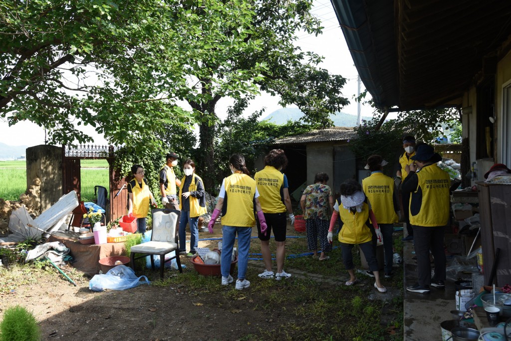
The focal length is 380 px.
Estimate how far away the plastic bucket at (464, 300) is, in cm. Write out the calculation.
Edges: (465, 289), (465, 311)
Actual size ≈ 20.1 cm
Size in pixels = 311 − 289 = 22 px
Distance from the camera = focal length × actual size / size in pixels = 380 × 20.1 / 22 = 347.2 cm
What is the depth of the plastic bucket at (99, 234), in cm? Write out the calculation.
Edges: (100, 225), (100, 244)
Actual size ≈ 31.8 cm
Size in pixels = 244 − 225 = 19 px
Distance from the camera = focal length × actual size / size in pixels = 380 × 31.8 / 19 = 636.0 cm
